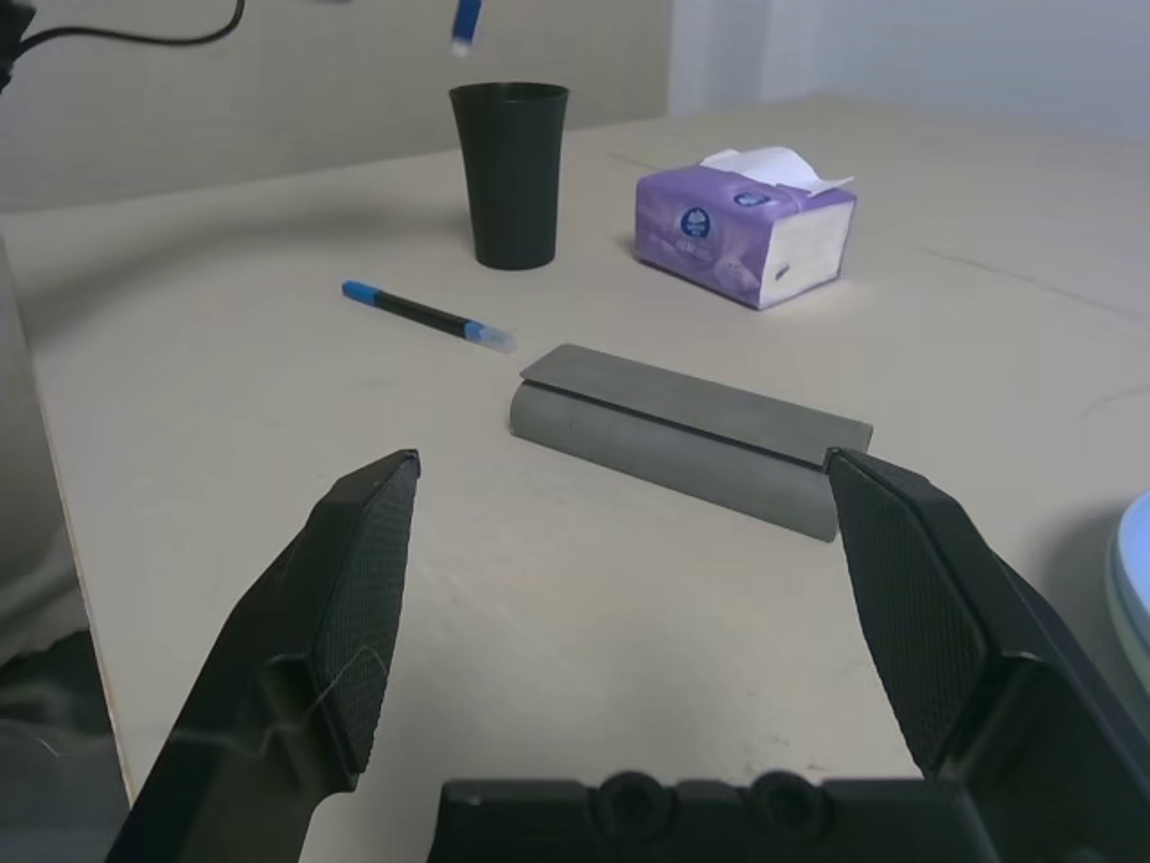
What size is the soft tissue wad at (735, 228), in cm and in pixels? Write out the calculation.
Actual size ~ 14.9 cm
Endpoints: (636, 228), (849, 228)
Size in the image = 849 - 636 = 213 px
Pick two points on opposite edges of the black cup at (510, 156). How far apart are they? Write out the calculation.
Actual size ~ 13.1 cm
Endpoints: (510, 83), (510, 268)
Size in the image = 268 - 83 = 185 px
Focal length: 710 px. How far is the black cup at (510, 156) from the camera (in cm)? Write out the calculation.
Distance from the camera = focal length * actual size / size in the image = 710 * 13.1 / 185 = 50.3 cm
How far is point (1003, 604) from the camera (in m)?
0.082
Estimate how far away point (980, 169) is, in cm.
78.1
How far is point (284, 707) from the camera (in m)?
0.080
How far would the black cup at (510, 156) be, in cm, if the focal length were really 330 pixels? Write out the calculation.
Distance from the camera = focal length * actual size / size in the image = 330 * 13.1 / 185 = 23.4 cm
